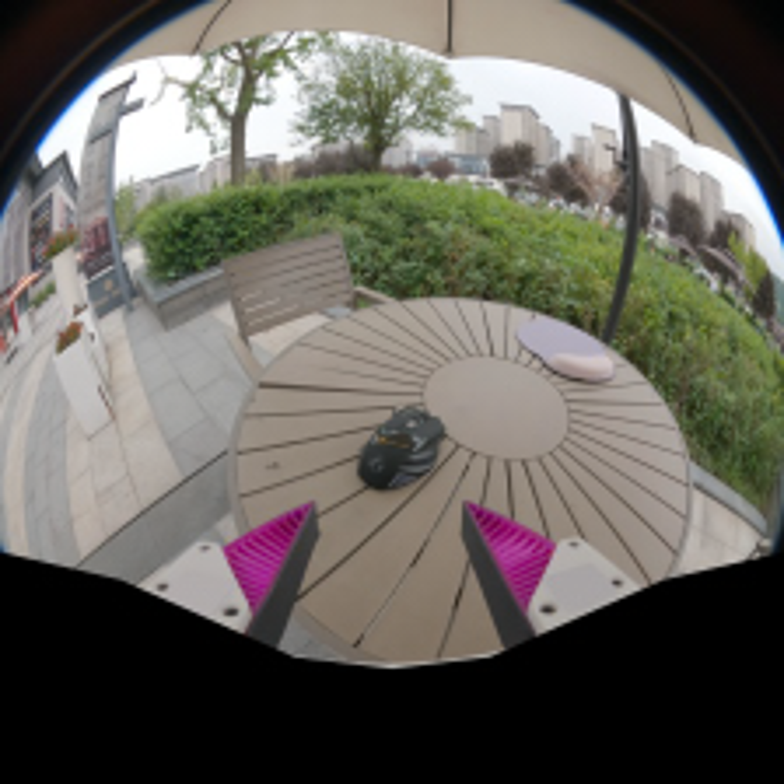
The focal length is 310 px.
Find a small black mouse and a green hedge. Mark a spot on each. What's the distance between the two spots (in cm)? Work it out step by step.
Small black mouse: pixel (404, 446), depth ≈ 35.0 cm
Green hedge: pixel (558, 267), depth ≈ 151.8 cm
Offset across the image ≈ 125.4 cm
Depth offset = 151.8 − 35.0 = 116.8 cm
Straight-line distance = √(offset across the image² + depth offset²) = √(125.4² + 116.8²) = 171.4 cm
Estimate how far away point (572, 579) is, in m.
0.07
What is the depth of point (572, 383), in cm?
50.1
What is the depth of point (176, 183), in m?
2.96
